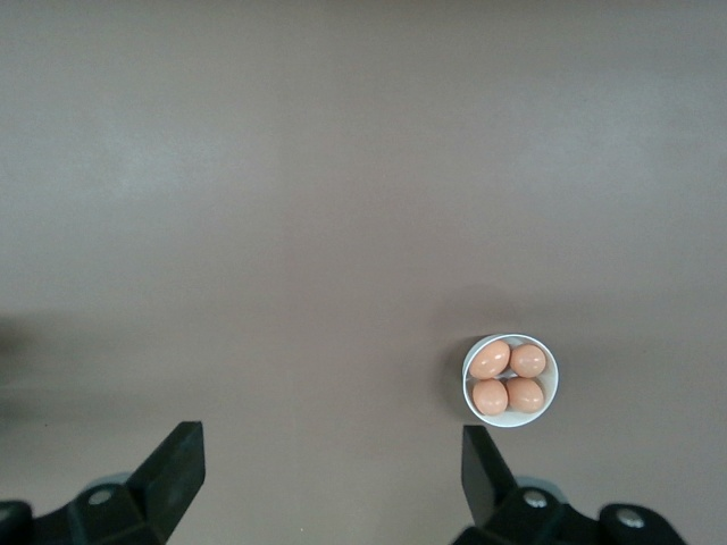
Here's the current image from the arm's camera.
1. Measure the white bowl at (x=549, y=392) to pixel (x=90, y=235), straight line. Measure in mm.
approximately 596 millimeters
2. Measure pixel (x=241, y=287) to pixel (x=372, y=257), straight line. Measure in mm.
approximately 168 millimeters
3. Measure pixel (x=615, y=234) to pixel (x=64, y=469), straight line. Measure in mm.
approximately 778 millimeters
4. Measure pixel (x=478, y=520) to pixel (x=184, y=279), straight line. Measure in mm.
approximately 496 millimeters
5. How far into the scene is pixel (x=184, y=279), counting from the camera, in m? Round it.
approximately 0.54 meters
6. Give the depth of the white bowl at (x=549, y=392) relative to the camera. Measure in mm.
approximately 542 millimeters
